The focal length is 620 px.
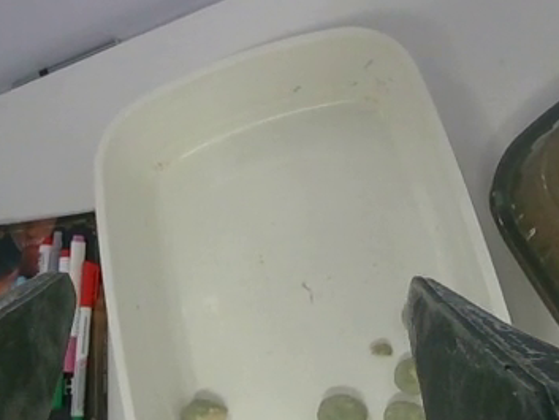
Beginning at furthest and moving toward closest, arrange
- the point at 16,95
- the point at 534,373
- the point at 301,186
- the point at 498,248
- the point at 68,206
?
1. the point at 16,95
2. the point at 68,206
3. the point at 301,186
4. the point at 498,248
5. the point at 534,373

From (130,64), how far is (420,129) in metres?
0.31

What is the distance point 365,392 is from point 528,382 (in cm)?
41.8

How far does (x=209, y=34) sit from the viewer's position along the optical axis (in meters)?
0.62

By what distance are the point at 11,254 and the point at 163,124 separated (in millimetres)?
198

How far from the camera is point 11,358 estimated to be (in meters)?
0.12

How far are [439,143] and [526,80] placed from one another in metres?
0.14

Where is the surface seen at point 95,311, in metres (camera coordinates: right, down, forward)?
(-0.167, 0.092, 0.557)

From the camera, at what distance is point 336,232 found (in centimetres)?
52.7

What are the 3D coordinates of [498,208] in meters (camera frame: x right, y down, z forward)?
(0.155, -0.001, 0.443)

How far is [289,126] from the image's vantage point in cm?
56.5

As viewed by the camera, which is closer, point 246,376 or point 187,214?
point 246,376

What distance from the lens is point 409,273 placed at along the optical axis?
0.50 m

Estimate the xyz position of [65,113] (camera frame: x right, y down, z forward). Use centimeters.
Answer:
(-22.1, -10.0, 63.4)

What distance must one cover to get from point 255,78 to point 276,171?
0.275 feet

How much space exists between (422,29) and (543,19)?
102 mm

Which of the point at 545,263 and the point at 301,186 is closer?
the point at 545,263

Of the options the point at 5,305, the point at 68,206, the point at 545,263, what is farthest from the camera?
the point at 68,206

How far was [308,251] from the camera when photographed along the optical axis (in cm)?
52.9

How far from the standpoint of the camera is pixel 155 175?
572 mm

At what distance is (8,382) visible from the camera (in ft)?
0.38

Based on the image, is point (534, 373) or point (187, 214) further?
point (187, 214)

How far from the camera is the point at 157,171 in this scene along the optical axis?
572mm
